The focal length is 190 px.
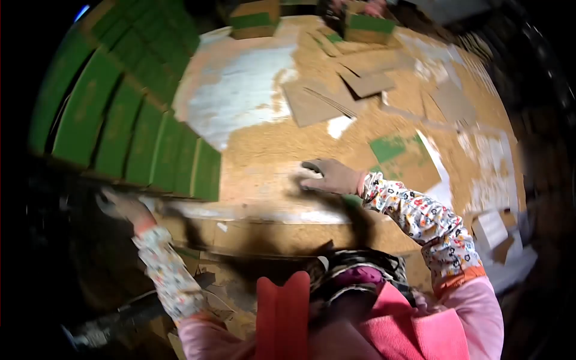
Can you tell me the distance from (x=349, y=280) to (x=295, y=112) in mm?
628

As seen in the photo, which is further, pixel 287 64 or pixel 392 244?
pixel 287 64

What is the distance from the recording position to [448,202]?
2.035 feet

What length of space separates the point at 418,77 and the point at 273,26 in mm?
908

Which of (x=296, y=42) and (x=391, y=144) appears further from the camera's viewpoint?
(x=296, y=42)

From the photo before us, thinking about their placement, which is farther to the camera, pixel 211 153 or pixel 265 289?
pixel 211 153

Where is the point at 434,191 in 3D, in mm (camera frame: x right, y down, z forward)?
(529, 29, 627)

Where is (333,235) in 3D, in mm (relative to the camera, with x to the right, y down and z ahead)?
(98, 185, 659)

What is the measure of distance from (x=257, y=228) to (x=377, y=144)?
0.59 metres

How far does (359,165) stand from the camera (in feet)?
2.12

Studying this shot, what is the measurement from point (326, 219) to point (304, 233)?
4.86 inches

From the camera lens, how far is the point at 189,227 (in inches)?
29.47

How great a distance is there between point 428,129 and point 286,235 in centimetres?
78.3

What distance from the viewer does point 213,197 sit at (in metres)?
0.60

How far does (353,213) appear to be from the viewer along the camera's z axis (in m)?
0.63

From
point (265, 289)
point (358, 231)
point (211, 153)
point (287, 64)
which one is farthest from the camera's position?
point (287, 64)

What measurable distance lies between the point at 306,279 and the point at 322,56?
2.962ft

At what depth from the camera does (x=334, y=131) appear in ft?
2.22

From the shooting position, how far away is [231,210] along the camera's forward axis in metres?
0.64

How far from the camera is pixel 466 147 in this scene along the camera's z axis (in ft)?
2.25

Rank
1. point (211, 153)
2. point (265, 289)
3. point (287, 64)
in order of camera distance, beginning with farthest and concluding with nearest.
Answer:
1. point (287, 64)
2. point (211, 153)
3. point (265, 289)

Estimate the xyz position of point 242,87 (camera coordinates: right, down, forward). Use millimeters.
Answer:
(-301, -457, 749)

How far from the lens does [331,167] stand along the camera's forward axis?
14.13 inches
